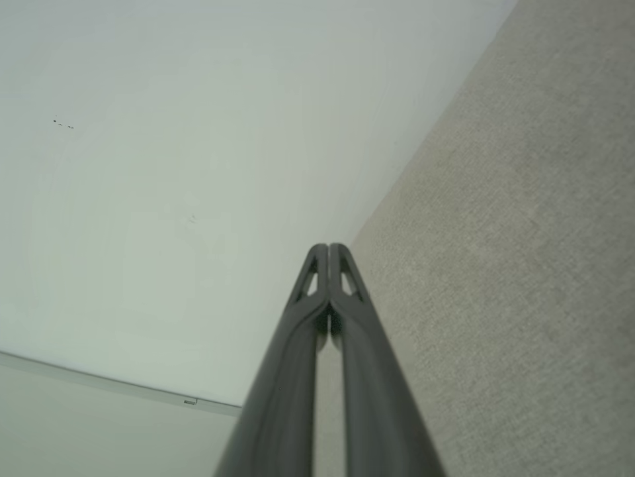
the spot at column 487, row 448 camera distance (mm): 164
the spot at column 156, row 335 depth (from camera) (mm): 853
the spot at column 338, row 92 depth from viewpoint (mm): 529
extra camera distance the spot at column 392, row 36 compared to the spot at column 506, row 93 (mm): 227
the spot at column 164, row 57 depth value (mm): 504
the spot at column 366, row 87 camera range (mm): 524
